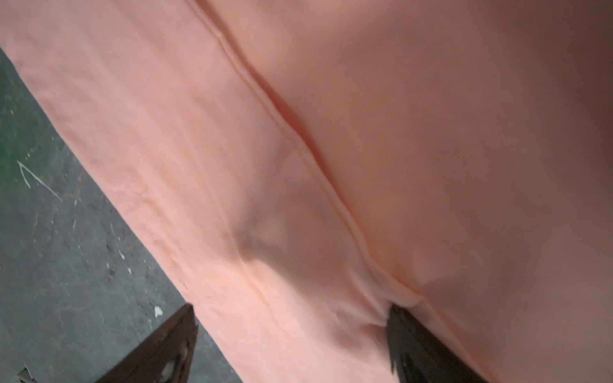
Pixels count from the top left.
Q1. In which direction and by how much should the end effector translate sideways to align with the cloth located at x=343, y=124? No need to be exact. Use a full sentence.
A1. The lateral offset of the cloth located at x=343, y=124 from the gripper fingertips is 2 cm right.

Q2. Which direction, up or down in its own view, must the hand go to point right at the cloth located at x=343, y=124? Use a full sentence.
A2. In image space, the end effector points at the cloth located at x=343, y=124 after moving up.

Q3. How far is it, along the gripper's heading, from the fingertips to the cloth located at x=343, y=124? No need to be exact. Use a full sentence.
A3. The along-axis distance from the fingertips to the cloth located at x=343, y=124 works out to 2 cm.

